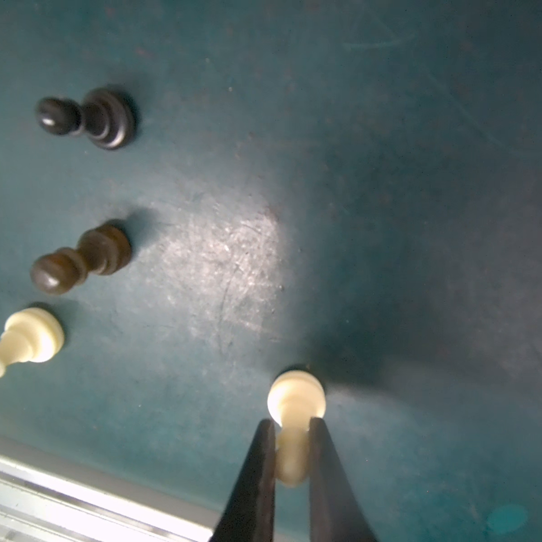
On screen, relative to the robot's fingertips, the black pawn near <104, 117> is higher.
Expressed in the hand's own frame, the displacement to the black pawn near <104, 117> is 5.1 cm left, 8.5 cm up and 3.1 cm forward.
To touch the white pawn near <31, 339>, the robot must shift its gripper 9.7 cm left, 1.2 cm up and 3.0 cm forward.
